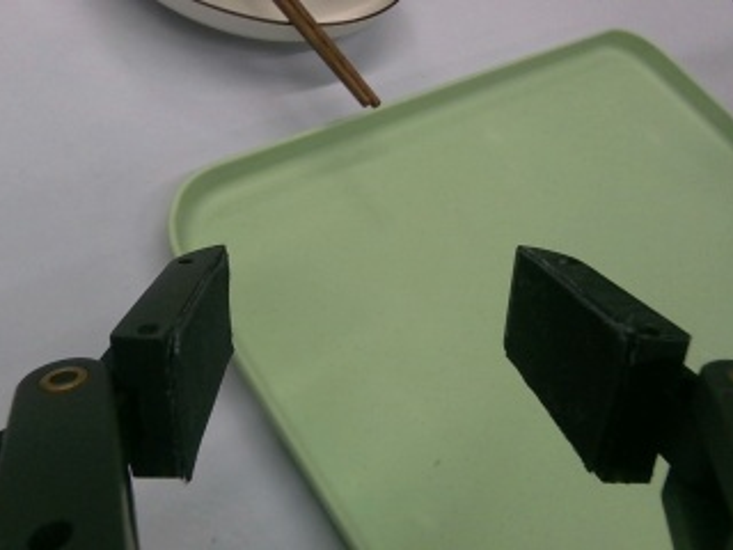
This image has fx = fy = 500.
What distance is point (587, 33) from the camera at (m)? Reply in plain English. Point (587, 33) sits 0.382 m from the camera.
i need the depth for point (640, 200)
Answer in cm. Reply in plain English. From where the picture was taken, point (640, 200) is about 30.1 cm away.
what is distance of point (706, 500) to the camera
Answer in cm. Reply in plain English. The estimated depth of point (706, 500) from the camera is 6.6 cm.
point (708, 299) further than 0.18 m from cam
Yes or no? Yes
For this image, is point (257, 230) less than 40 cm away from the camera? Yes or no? Yes
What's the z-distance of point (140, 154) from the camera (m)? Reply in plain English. Along the camera's viewing axis, point (140, 154) is 0.200 m out.
